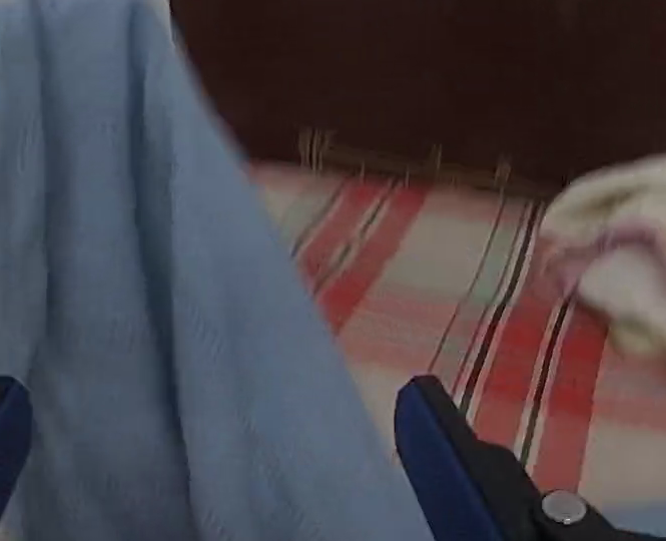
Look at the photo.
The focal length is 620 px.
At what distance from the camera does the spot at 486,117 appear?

roughly 55.7 centimeters

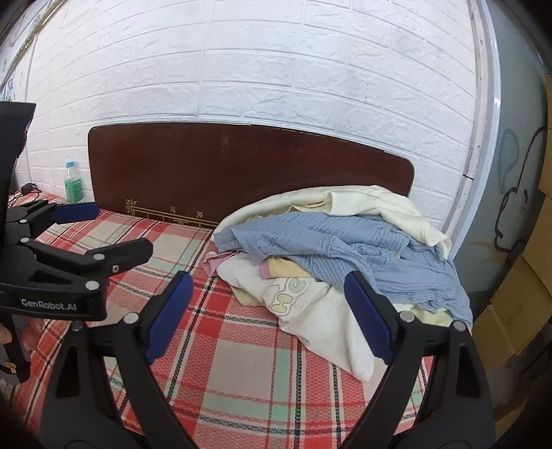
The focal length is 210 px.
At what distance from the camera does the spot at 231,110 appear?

roughly 35.6 centimeters

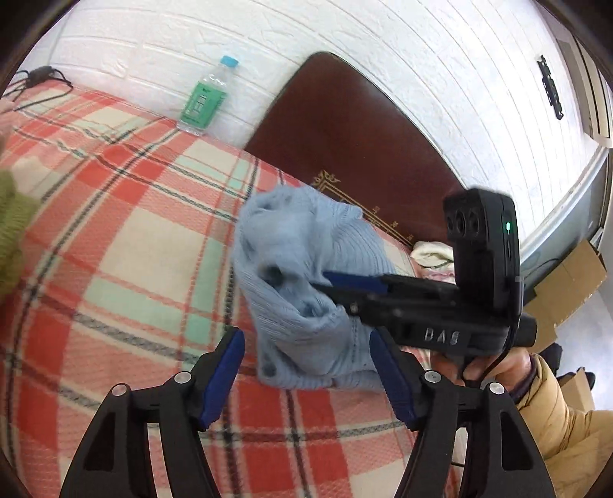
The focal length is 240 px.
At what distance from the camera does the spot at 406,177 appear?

roughly 46.7 centimeters

